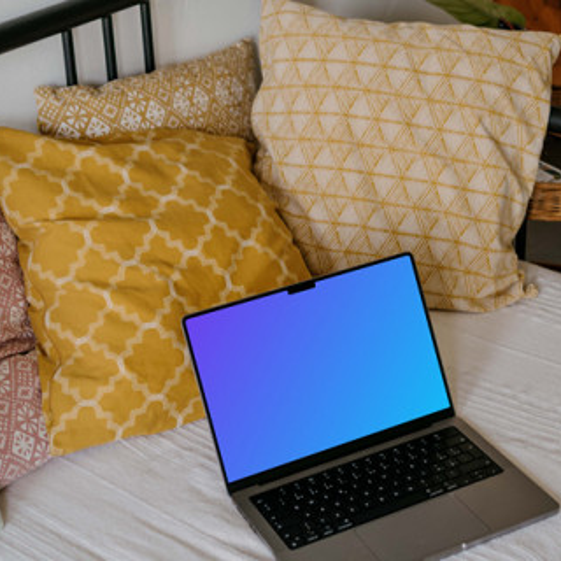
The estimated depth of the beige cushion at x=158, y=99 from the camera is 256 cm.
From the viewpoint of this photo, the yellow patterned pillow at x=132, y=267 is 231 cm away.
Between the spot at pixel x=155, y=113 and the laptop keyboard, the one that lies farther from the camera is the spot at pixel x=155, y=113.
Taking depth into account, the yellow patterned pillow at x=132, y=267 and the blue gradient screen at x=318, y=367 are 29 cm apart.
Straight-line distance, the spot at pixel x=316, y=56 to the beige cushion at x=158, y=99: 25 cm.
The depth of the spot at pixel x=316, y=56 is 258 cm.
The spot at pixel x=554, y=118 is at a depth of 260 cm.
